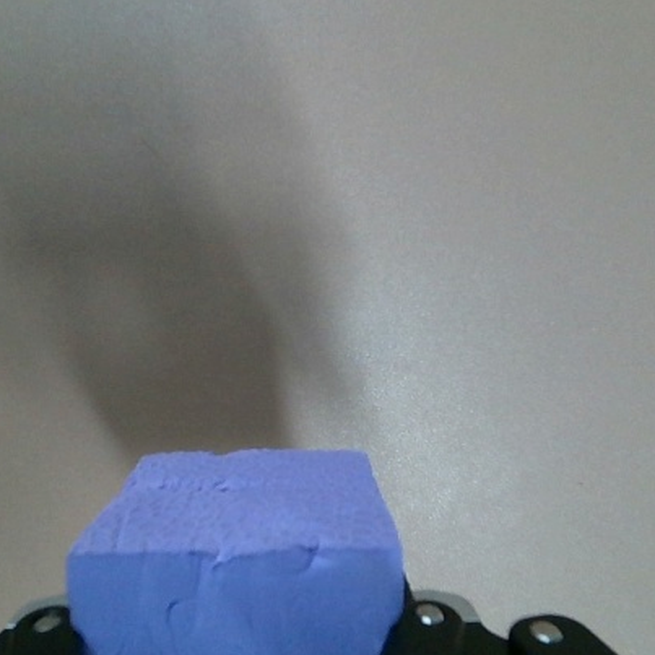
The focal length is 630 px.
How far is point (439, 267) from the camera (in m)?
0.243
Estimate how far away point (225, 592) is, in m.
0.107
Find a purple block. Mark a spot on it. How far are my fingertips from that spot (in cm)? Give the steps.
Where the fingertips would meet: pixel (254, 553), depth ~ 16.4 cm
Purple block: pixel (236, 582), depth ~ 10.7 cm
Ahead = object depth - fingertip depth = 10.7 - 16.4 = -5.7 cm
Right of the fingertips ~ 0.1 cm
Down from the fingertips ~ -1.6 cm
Distance = sqrt(ahead**2 + right**2 + down**2) = sqrt((-5.7)**2 + 0.1**2 + (-1.6)**2) = 5.9 cm
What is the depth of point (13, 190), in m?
0.237
